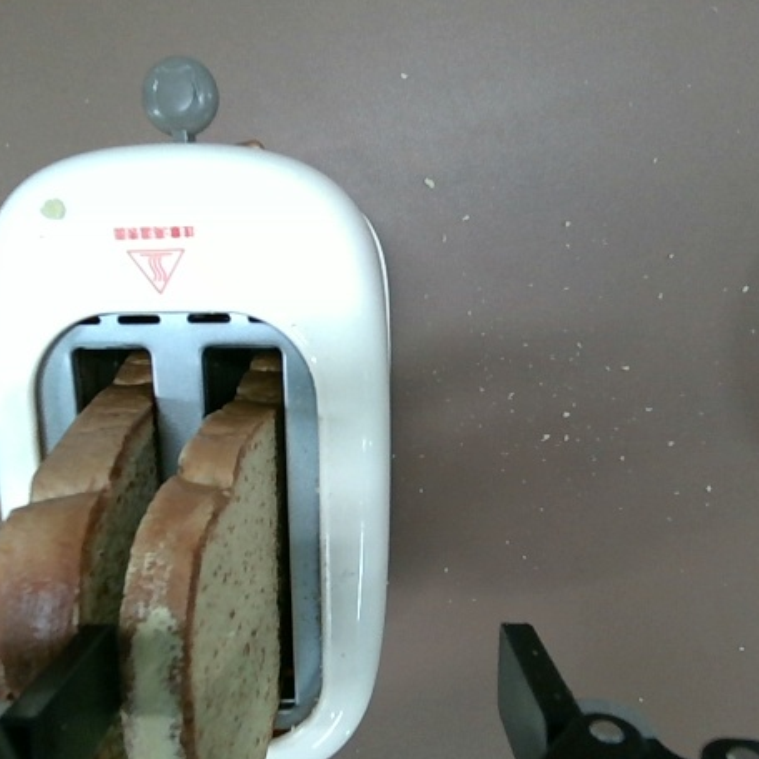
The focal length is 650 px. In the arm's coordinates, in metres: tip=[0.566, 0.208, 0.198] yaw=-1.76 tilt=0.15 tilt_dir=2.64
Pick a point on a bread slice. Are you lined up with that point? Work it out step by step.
Bread slice: pixel (200, 610)
Where the gripper would land: (326, 548)
Error right in the image ≈ -0.024 m
Error up in the image ≈ 0.015 m, ignoring height (the point only appears below the landing spot because of the viewpoint)
Image right, in the arm's axes = (cos(yaw), sin(yaw)) = (cos(-1.76), sin(-1.76)) = (-0.188, -0.982)
Image up, in the arm's axes = (-sin(yaw), cos(yaw)) = (0.982, -0.188)
Move = error right × image right + error up × image up = -0.024 × (-0.188, -0.982) + 0.015 × (0.982, -0.188) = (0.019, 0.021) m
New position = tip + move = (0.566, 0.208) + (0.019, 0.021) = (0.585, 0.229) m
Distance to move = √(0.019² + 0.021²) = 0.028 m
Lined up (within 0.02 m)? 0.028 ≥ 0.02, so no
